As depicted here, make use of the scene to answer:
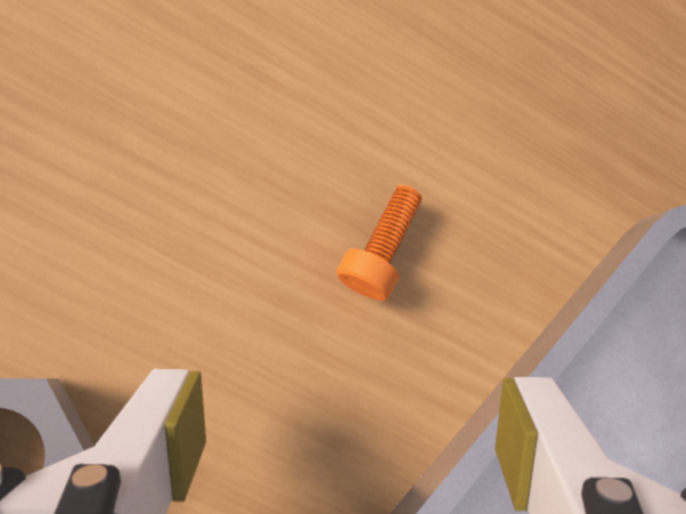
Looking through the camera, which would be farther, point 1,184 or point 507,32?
point 507,32

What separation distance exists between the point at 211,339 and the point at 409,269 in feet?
0.186

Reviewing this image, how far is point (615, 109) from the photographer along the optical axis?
0.202m

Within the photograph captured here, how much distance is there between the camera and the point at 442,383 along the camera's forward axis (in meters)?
0.169

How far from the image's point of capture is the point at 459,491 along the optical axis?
5.98 inches

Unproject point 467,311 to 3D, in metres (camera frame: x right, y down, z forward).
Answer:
(0.035, 0.015, 0.175)

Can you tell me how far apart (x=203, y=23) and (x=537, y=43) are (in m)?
0.104

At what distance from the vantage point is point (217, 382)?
153mm

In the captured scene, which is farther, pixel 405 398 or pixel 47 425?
pixel 405 398

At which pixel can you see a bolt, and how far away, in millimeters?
(374,262), 154 millimeters

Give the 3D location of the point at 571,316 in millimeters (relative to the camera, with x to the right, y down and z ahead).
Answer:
(63, 16, 173)

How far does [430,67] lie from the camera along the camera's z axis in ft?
0.611

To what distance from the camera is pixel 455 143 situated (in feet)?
0.603

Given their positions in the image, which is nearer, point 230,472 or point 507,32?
point 230,472

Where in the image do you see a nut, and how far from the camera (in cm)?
(40,409), 12.6 cm

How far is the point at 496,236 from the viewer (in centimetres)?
18.2

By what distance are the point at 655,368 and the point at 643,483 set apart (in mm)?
105

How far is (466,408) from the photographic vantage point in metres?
0.169
